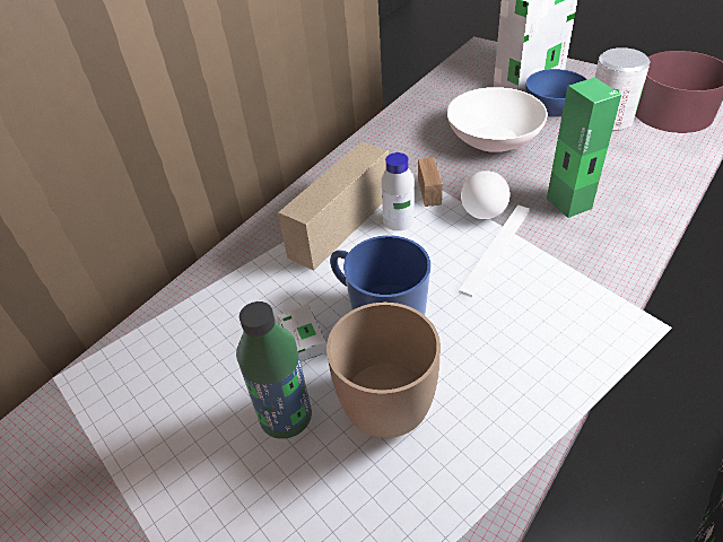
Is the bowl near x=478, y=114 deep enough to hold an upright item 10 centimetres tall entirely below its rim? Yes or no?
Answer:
No
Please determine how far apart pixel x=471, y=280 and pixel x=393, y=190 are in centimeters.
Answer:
16 centimetres
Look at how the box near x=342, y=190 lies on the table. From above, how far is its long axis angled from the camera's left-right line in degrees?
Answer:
55 degrees
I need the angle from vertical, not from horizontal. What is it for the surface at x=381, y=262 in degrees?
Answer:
4 degrees
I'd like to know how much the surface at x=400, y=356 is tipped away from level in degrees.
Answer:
79 degrees
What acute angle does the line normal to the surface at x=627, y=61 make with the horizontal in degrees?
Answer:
90 degrees
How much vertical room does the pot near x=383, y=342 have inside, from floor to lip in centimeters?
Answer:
9 centimetres
